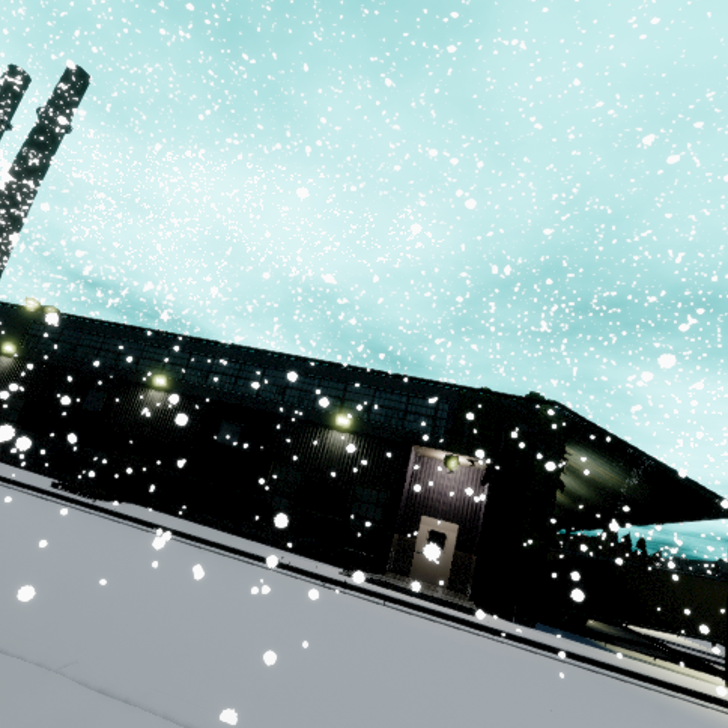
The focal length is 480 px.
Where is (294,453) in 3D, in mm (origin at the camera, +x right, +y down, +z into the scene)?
(-2970, 3770, 19822)

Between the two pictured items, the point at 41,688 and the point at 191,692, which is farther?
the point at 191,692

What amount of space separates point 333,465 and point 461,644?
353 inches

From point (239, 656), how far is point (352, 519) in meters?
12.6

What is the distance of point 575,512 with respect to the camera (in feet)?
104

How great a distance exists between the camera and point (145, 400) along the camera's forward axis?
2171 centimetres

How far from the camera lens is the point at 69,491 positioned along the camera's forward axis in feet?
56.6

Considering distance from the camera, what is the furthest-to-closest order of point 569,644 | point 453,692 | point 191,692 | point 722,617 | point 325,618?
1. point 722,617
2. point 569,644
3. point 325,618
4. point 453,692
5. point 191,692

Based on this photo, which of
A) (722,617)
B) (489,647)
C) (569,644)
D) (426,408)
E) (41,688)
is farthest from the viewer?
(722,617)

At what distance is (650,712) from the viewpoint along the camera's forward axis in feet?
33.8

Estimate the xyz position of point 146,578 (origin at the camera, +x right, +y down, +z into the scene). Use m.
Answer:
(-4.27, 4.21, 9.05)

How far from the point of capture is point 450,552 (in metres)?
19.7

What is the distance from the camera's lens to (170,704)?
382cm

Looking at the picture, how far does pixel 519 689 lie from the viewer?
8.98 metres

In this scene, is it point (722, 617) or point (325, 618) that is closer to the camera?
point (325, 618)

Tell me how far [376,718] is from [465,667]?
458 centimetres

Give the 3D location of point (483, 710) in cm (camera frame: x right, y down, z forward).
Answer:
(173, 510, 714)

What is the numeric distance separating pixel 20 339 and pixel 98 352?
4.93 m

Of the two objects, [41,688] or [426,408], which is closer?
[41,688]

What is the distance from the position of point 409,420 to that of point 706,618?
54.8ft

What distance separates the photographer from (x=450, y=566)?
769 inches

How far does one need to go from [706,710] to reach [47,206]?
701 inches

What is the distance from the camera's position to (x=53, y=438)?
71.4 feet
